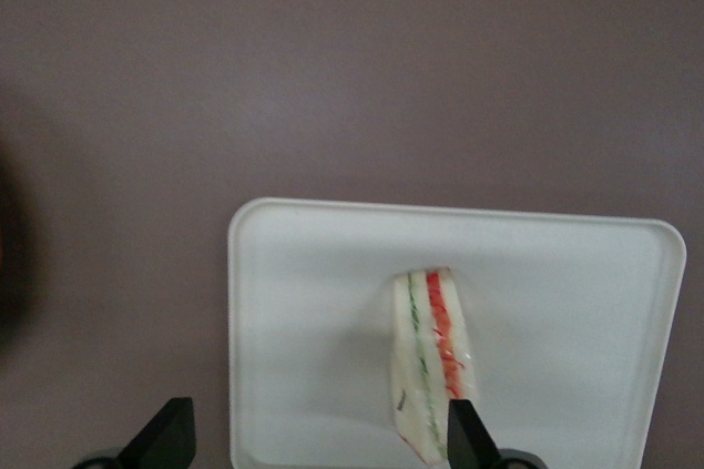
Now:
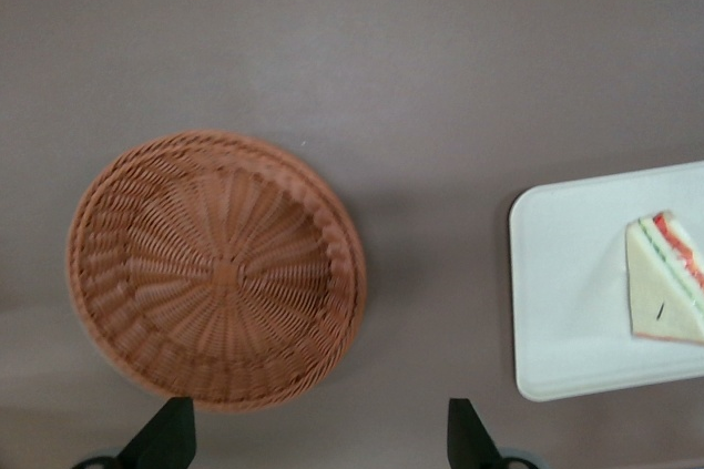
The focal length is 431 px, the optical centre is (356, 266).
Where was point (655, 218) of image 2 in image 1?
[429, 275]
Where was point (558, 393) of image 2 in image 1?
out of view
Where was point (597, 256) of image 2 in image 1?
[351, 309]
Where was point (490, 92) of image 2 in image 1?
[220, 62]
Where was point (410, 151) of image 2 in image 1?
[110, 118]
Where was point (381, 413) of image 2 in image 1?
[54, 461]
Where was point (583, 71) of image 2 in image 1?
[345, 60]
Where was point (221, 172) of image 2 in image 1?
out of view
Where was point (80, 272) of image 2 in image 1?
out of view
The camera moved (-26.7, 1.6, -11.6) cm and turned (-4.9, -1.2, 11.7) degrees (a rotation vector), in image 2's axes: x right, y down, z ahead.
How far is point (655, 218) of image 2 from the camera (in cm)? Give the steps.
Same point in image 1: (429, 275)
Lens distortion: small
Without the rotation = (429, 275) rotated by (4.9, 1.2, -11.7) degrees = (435, 222)
Parallax in x = 435 - 655 = -220 px
Pixels from centre = 435 - 356 = 79 px
Depth = (focal length * move right - pixels from centre * move ahead) / parallax = (431 * (-26.7) - 79 * (-11.6)) / (-220) = (-11507.7 - (-916.4)) / (-220) = -10591.3 / (-220) = 48.1 cm
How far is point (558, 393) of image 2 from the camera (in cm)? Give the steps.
Same point in image 1: out of view, so can't triangulate
Depth: about 53.3 cm
